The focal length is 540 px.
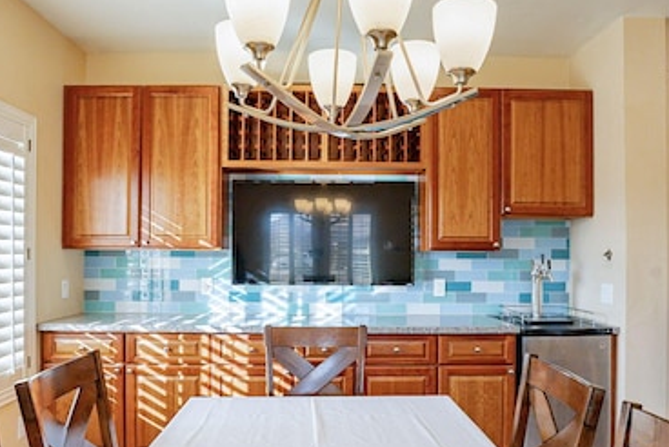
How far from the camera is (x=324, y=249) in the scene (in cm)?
359

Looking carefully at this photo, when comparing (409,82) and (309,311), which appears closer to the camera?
(409,82)

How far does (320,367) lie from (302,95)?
5.98ft

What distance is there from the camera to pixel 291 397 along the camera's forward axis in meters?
2.09

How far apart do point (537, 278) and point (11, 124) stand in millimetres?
3223

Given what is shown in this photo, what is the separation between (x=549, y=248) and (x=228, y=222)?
2.26m

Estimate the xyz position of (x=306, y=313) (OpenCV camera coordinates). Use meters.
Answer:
(-0.20, 0.62, 3.65)

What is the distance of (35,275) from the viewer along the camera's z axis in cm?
304

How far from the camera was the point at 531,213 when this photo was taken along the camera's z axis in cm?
347

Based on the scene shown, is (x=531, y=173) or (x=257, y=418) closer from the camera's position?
(x=257, y=418)

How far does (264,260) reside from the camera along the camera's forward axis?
358cm

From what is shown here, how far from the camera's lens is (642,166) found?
3117 mm

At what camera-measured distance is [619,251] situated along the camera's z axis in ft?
10.4

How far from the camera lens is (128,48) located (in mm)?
3649

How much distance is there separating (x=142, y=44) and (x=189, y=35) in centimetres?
39

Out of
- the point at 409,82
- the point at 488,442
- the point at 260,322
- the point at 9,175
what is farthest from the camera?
the point at 260,322

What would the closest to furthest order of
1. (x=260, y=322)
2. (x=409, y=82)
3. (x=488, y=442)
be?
1. (x=488, y=442)
2. (x=409, y=82)
3. (x=260, y=322)

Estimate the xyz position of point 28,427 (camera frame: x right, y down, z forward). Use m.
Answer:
(-0.73, 0.49, 1.23)

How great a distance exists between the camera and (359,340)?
2246mm

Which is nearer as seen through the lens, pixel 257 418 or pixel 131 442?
pixel 257 418

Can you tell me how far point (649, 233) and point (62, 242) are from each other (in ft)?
11.6

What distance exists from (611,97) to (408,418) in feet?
8.21

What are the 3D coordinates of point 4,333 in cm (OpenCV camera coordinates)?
(-172, 57, 272)
